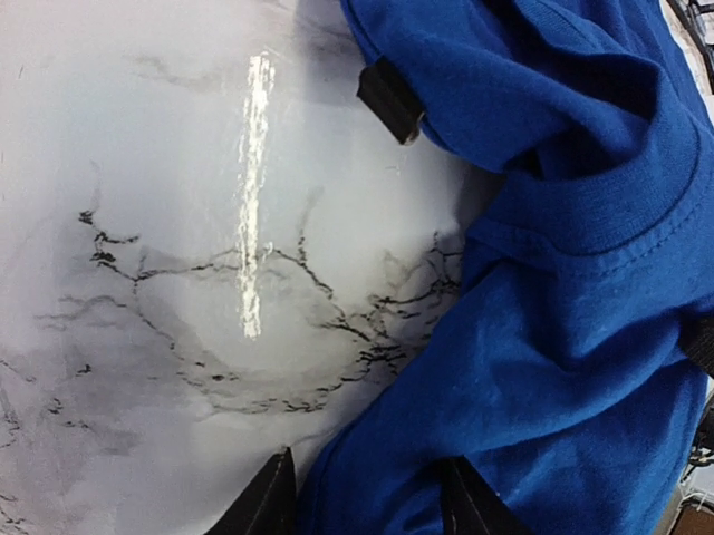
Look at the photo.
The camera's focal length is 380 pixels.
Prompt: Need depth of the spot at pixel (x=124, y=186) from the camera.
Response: I'd estimate 7.1 centimetres.

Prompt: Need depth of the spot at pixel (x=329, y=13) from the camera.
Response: I'd estimate 8.7 centimetres.

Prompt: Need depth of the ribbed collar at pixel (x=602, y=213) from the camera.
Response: I'd estimate 6.3 centimetres.

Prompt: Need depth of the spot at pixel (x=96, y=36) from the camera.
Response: I'd estimate 6.1 centimetres.

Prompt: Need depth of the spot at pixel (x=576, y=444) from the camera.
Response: I'd estimate 8.8 centimetres.

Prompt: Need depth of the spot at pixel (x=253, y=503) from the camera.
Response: I'd estimate 6.7 centimetres.

